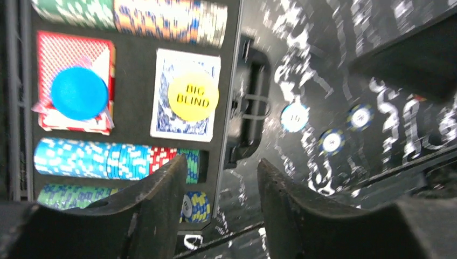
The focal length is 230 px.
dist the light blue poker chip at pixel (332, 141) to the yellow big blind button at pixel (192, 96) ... 0.23 m.
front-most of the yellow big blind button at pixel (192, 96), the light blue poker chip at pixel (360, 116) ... The yellow big blind button.
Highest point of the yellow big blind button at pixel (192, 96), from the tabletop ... 0.07 m.
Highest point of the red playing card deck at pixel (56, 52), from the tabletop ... 0.07 m.
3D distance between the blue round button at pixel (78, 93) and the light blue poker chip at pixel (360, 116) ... 0.37 m.
